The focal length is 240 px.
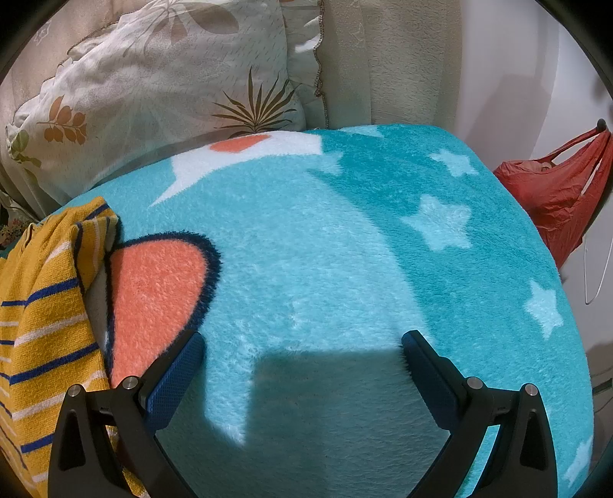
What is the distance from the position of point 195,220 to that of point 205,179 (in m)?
0.05

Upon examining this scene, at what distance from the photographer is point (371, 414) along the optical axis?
0.306 ft

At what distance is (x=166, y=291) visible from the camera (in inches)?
5.30

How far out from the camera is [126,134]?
0.601 feet

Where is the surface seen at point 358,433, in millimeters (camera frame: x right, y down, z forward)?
(27, 81, 89)

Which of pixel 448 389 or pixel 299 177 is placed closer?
pixel 448 389

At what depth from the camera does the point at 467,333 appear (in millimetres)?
115

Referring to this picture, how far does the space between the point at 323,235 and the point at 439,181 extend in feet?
0.46

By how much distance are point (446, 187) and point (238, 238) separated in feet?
0.63

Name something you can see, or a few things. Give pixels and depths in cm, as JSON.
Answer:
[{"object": "teal blanket", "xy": [345, 249], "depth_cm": 14.7}]

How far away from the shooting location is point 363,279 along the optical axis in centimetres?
13.5

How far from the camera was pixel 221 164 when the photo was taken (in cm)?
20.6

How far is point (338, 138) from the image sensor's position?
236mm

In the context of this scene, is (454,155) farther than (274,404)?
Yes

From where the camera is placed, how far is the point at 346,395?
3.92 inches

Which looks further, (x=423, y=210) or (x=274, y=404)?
(x=423, y=210)

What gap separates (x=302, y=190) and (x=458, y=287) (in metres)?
0.14

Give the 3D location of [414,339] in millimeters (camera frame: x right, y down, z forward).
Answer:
(54, 37, 100)
